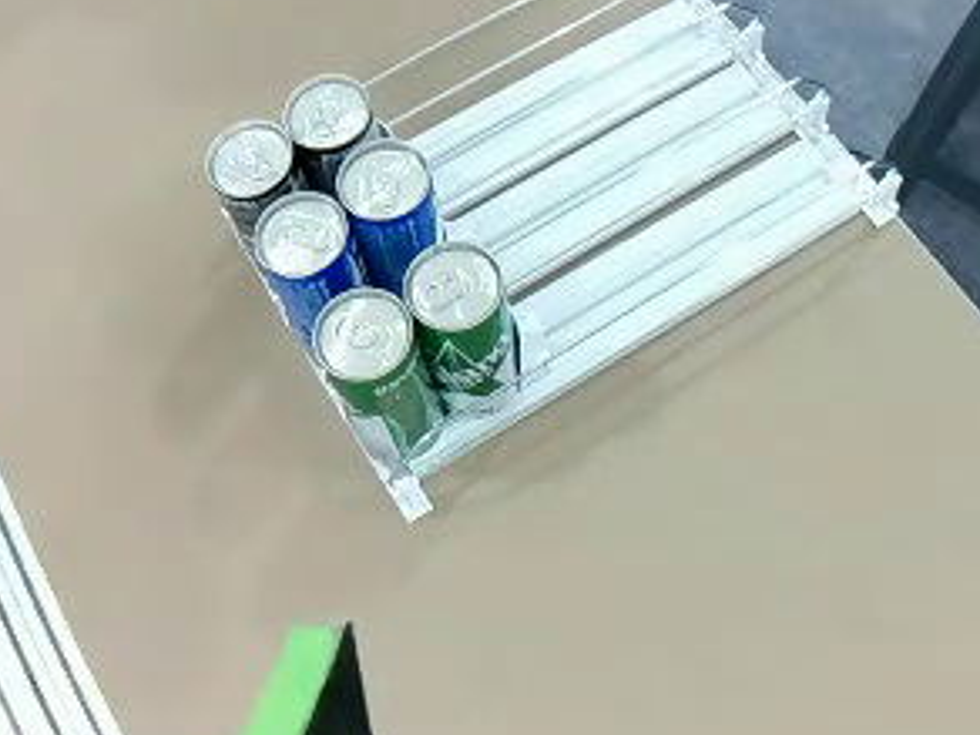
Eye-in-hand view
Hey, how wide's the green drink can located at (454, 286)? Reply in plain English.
Approximately 47 mm.
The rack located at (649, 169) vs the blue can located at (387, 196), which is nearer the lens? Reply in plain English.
The blue can is in front.
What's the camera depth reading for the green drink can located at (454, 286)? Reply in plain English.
Depth: 613 mm.
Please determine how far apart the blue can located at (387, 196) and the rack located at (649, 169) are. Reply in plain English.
They're about 223 mm apart.
